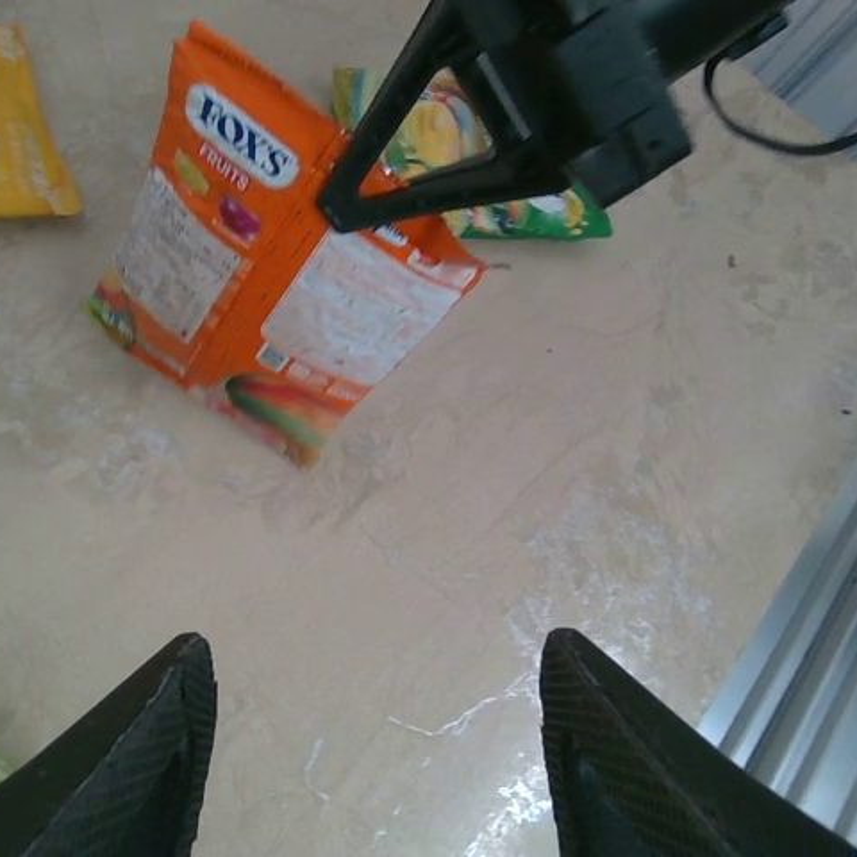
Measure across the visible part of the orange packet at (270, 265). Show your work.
True span: about 12.0 cm
Edge pixels: (149, 172), (396, 363)
Span in the image = sqrt((396 - 149)^2 + (363 - 172)^2) = 312 px
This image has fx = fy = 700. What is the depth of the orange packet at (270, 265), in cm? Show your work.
Depth = focal length * true span / span in the image = 700 * 12.0 / 312 = 26.9 cm
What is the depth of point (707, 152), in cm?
52.9
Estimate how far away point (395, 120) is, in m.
0.206
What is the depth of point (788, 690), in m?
0.386
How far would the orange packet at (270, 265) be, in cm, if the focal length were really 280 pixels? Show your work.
Depth = focal length * true span / span in the image = 280 * 12.0 / 312 = 10.8 cm
